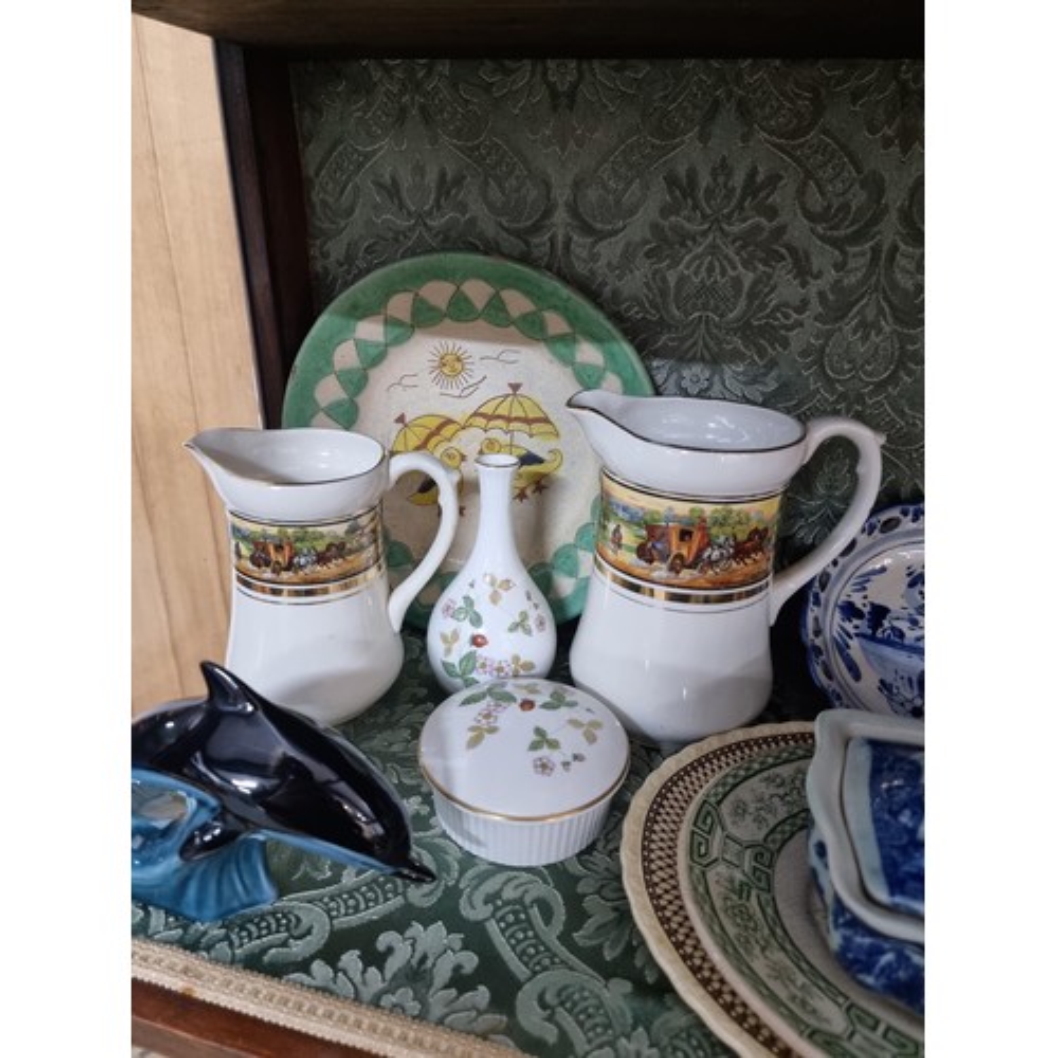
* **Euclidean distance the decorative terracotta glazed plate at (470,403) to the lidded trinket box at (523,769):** 26 cm
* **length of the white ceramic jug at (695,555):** 18 cm
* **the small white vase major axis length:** 13 cm
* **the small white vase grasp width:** 6 cm
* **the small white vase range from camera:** 77 cm
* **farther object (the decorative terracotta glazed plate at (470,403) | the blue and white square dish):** the decorative terracotta glazed plate
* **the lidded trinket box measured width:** 10 cm
